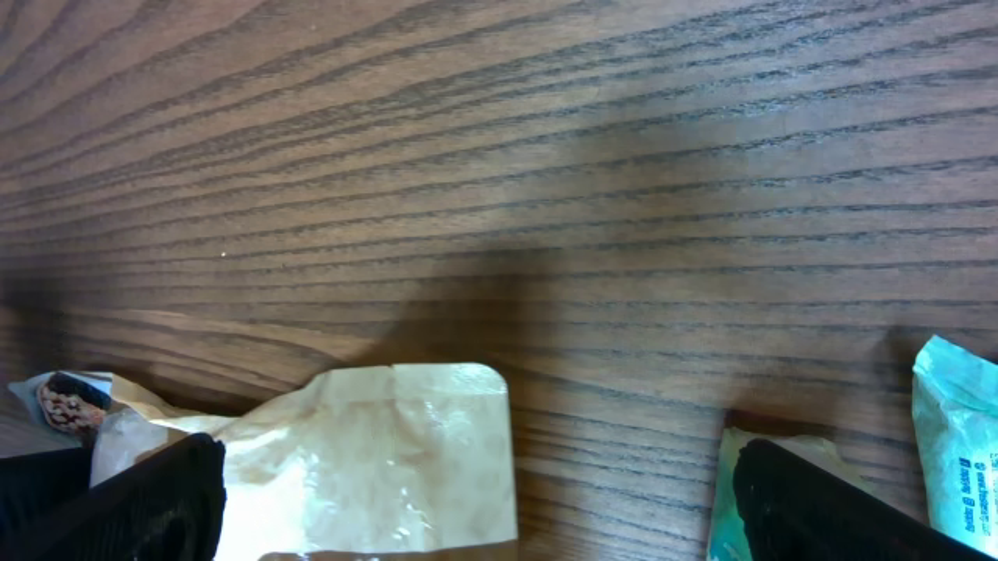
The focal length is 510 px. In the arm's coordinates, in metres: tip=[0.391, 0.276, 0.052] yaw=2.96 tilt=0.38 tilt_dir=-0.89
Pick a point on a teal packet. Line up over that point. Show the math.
Teal packet: pixel (955, 398)
Spot straight below the gripper: (552, 362)
Error right in the image ≈ 0.087 m
Error up in the image ≈ 0.010 m (measured parallel to the ground, though from here the point appears below the landing spot)
Image right, in the arm's axes = (cos(yaw), sin(yaw)) = (cos(2.96), sin(2.96)) = (-0.984, 0.181)
Image up, in the arm's axes = (-sin(yaw), cos(yaw)) = (-0.181, -0.984)
Move = error right × image right + error up × image up = 0.087 × (-0.984, 0.181) + 0.010 × (-0.181, -0.984) = (-0.087, 0.006) m
Target = tip + move = (0.391, 0.276) + (-0.087, 0.006) = (0.304, 0.282) m
Distance to move = √((-0.087)² + 0.006²) = 0.087 m
Already lined up (within 0.02 m)? 0.087 ≥ 0.02, so no
